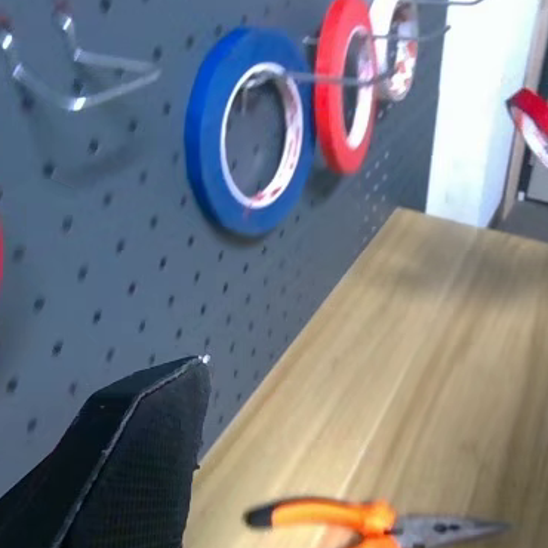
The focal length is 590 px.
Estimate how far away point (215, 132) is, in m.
0.286
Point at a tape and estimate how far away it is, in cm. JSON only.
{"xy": [248, 55], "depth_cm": 30.2}
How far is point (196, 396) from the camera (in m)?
0.096
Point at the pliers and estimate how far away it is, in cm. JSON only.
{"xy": [390, 535], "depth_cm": 34.1}
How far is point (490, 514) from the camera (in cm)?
35.8
